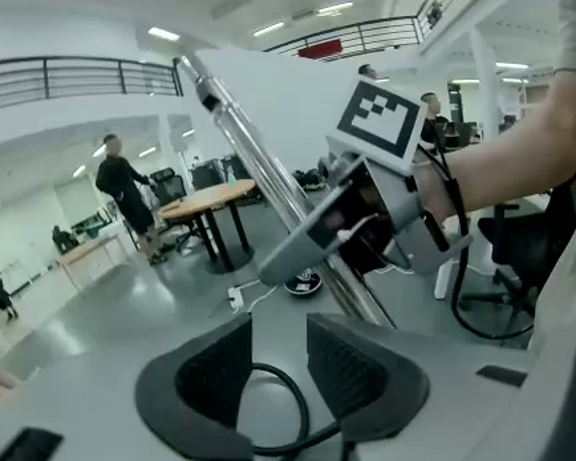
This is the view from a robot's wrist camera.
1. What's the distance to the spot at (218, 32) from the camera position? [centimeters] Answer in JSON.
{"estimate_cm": 494.2}
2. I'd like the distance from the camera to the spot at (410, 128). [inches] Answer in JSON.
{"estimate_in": 5.1}
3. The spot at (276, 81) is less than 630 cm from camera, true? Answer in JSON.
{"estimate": true}
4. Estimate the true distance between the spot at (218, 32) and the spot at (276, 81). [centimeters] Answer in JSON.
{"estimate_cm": 477.7}
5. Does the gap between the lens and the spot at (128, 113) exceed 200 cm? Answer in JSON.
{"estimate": true}
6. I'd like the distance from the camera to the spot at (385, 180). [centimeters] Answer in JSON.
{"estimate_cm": 13.6}
